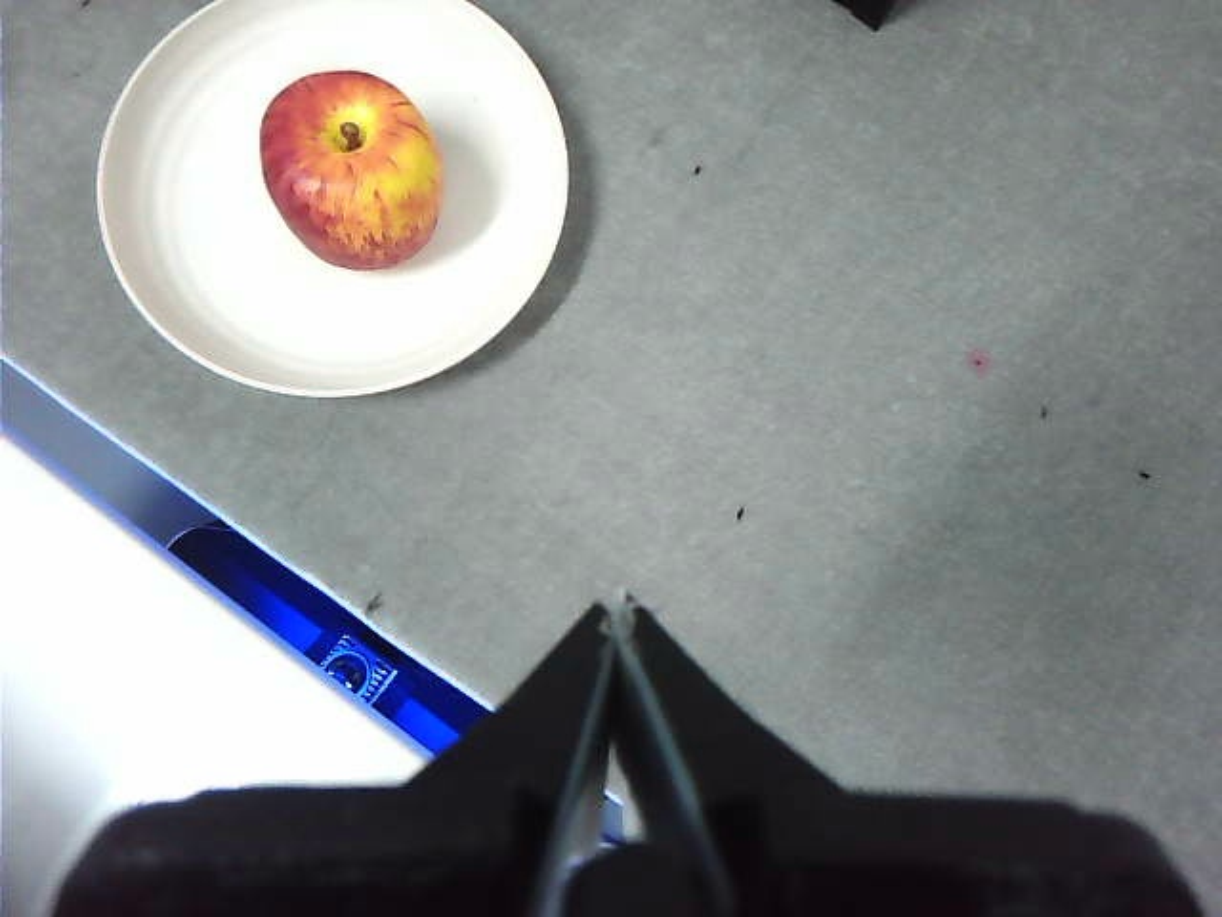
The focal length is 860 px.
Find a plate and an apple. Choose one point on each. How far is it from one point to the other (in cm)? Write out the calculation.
Plate: pixel (210, 262), depth ≈ 37.8 cm
Apple: pixel (350, 153), depth ≈ 33.0 cm
Gap across the image ≈ 8.2 cm
Depth gap = 37.8 − 33.0 = 4.8 cm
Distance = √(gap across the image² + depth gap²) = √(8.2² + 4.8²) = 9.5 cm
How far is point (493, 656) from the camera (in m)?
0.36
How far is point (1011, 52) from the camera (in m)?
0.43
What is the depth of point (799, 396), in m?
0.39
